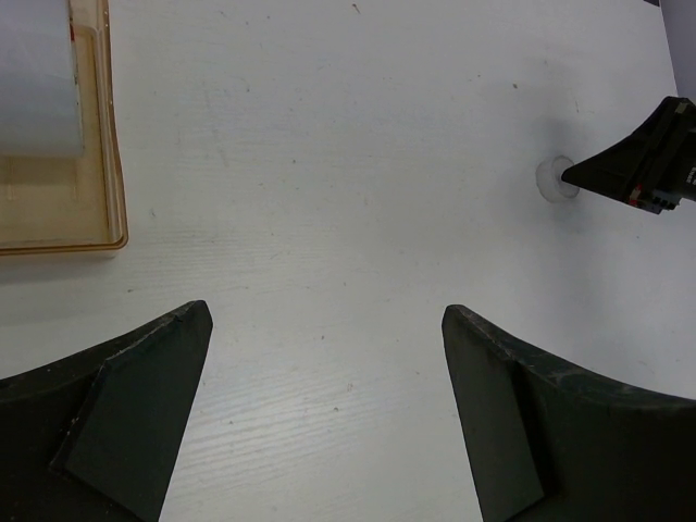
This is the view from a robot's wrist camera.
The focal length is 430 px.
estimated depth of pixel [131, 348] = 0.10 metres
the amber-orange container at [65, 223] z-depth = 0.26 metres
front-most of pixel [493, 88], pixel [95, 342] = pixel [95, 342]
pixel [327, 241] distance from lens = 0.34 metres
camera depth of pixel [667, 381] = 0.54 metres
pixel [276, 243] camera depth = 0.32 metres
